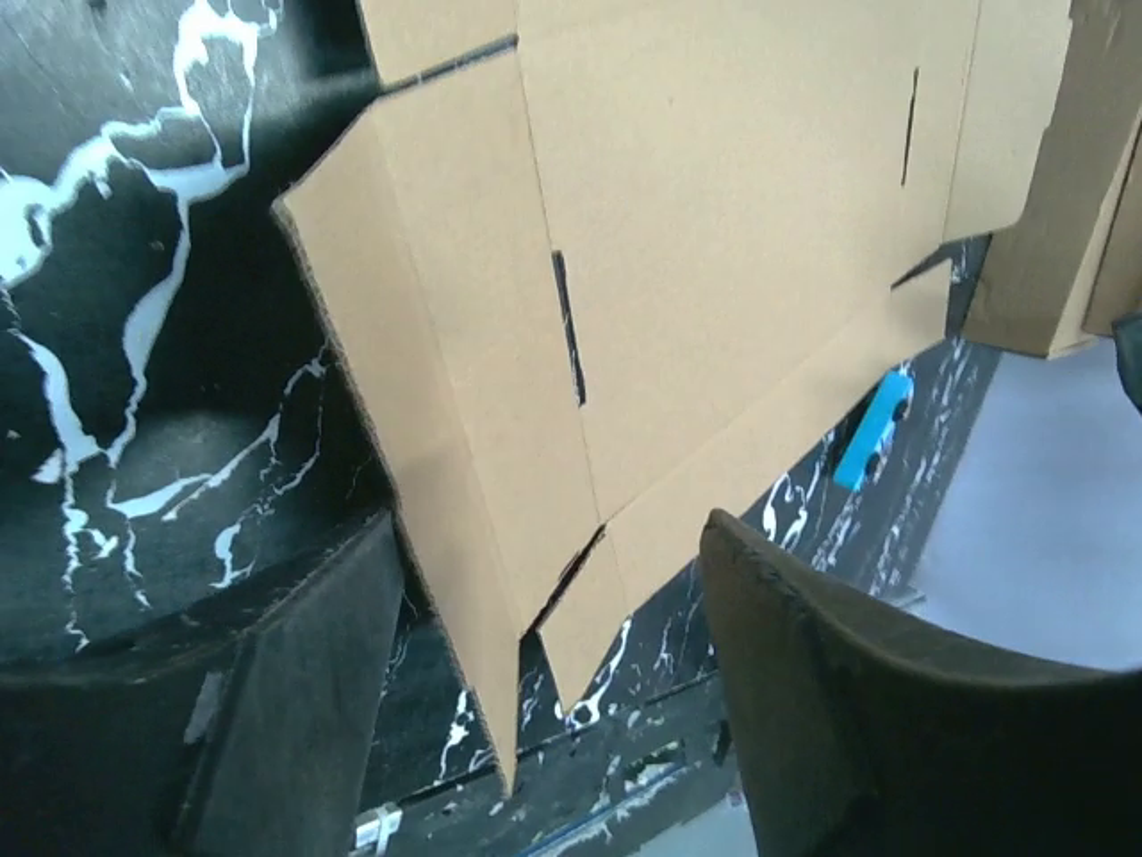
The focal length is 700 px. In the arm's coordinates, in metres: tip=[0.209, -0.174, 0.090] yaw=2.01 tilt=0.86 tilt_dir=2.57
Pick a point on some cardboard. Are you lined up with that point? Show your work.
Cardboard: at (604, 254)
Spot straight below the gripper: (413, 443)
Gap right in the image ≈ 0.095 m
Gap up in the image ≈ 0.032 m
Image right, in the arm's axes = (cos(yaw), sin(yaw)) = (cos(2.01), sin(2.01)) = (-0.425, 0.905)
Image up, in the arm's axes = (-sin(yaw), cos(yaw)) = (-0.905, -0.425)
Move = gap right × image right + gap up × image up = 0.095 × (-0.425, 0.905) + 0.032 × (-0.905, -0.425) = (-0.069, 0.072) m
Goal = tip + move = (0.209, -0.174) + (-0.069, 0.072) = (0.140, -0.102) m
Distance to move = √((-0.069)² + 0.072²) = 0.100 m
Lined up (within 0.02 m)? 0.100 ≥ 0.02, so no
